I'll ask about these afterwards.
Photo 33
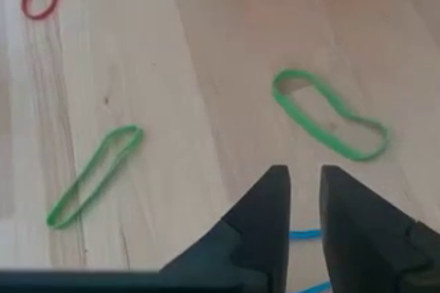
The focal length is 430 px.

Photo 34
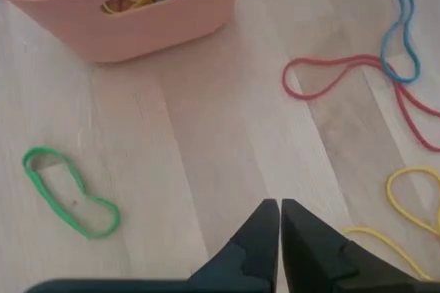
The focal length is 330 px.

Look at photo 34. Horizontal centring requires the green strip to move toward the right.
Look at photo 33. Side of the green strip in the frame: right.
